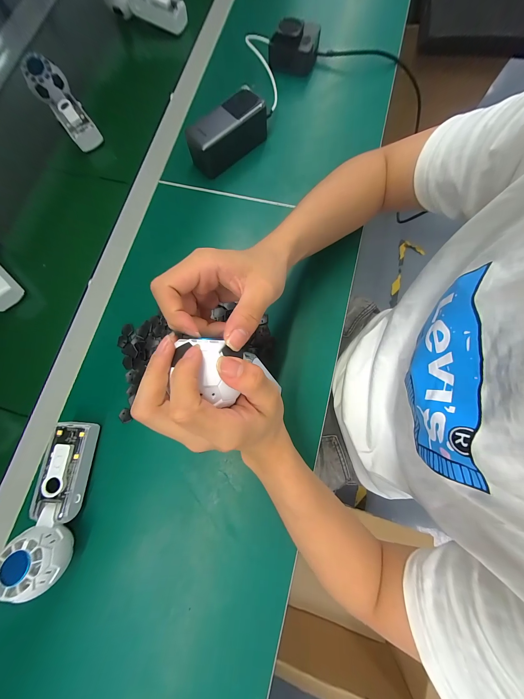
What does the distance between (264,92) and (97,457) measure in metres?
0.66

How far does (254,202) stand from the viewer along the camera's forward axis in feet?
1.28

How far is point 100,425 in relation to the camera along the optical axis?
315mm

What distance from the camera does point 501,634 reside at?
159 mm

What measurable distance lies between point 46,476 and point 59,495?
0.03 meters

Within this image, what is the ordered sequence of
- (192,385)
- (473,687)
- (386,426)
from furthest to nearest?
(386,426), (473,687), (192,385)

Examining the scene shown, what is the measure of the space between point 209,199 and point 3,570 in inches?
20.91

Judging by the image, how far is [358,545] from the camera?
0.816ft

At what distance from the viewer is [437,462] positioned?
234 millimetres

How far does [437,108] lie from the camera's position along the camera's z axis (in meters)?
0.79

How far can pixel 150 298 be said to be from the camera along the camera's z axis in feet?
1.34

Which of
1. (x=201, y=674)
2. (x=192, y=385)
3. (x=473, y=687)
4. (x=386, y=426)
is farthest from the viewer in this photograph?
(x=386, y=426)

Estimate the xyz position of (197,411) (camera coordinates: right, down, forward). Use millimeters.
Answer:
(-37, 35, 135)

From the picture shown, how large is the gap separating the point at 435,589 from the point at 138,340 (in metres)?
0.41

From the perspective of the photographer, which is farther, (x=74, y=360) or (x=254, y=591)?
(x=74, y=360)

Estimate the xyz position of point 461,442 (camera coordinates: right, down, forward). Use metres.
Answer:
(0.168, 0.078, 0.198)

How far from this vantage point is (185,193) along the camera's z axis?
0.40 metres

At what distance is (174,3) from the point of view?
1.561ft

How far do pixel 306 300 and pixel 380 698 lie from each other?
1.13 m

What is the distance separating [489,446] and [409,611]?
0.17 metres

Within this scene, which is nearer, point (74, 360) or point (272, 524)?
point (272, 524)

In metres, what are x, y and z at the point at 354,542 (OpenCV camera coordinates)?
(0.097, 0.203, 0.248)

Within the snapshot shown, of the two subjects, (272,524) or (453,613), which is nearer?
(453,613)
